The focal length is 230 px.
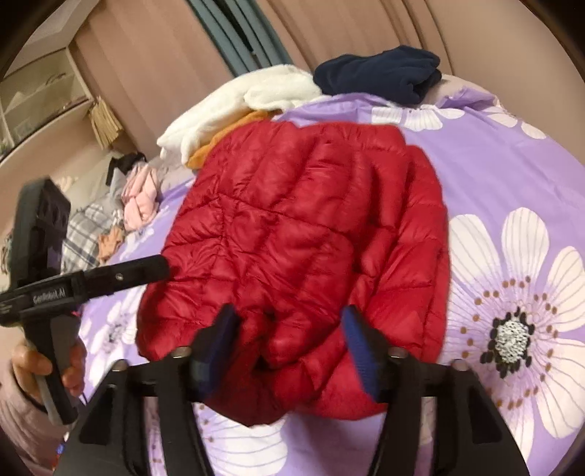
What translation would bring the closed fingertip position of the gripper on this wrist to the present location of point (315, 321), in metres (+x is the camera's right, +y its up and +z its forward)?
(0.011, 0.001, -0.017)

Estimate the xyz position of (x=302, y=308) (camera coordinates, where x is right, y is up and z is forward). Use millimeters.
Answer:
(6, -29, 114)

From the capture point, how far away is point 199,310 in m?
0.125

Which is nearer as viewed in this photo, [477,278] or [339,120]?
[477,278]

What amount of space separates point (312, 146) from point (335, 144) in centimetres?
1.6

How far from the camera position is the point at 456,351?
0.383 feet

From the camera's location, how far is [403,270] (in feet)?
0.415

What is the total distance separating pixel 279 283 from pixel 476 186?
0.253 meters

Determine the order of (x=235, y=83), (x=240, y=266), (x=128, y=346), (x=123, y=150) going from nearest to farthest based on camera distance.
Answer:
1. (x=240, y=266)
2. (x=128, y=346)
3. (x=235, y=83)
4. (x=123, y=150)

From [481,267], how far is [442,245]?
57 millimetres

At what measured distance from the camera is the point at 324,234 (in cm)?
11.9

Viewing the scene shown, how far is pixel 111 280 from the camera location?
0.362 feet

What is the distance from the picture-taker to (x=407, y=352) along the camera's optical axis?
0.072m

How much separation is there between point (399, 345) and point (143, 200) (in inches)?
36.45

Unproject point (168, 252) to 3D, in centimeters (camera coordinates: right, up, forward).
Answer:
(-9.7, -0.1, 15.9)

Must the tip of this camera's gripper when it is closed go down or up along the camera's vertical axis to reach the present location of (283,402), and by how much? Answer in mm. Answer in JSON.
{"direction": "down", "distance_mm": 41}

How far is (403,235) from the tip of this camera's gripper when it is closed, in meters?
0.090

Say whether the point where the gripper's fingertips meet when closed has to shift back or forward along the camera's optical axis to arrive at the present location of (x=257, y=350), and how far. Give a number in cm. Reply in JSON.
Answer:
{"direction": "back", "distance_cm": 2.9}

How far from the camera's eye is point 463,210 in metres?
0.183

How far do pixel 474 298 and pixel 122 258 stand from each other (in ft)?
2.999

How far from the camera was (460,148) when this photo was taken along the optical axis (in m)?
0.247

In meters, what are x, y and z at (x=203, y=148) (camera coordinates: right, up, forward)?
(-0.270, 0.313, 0.605)

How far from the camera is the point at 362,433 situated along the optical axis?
0.108 meters

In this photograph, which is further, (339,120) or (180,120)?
(180,120)

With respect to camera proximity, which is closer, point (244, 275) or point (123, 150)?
point (244, 275)

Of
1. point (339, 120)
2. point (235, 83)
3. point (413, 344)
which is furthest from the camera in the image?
point (235, 83)

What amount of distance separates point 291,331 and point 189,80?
5.360ft
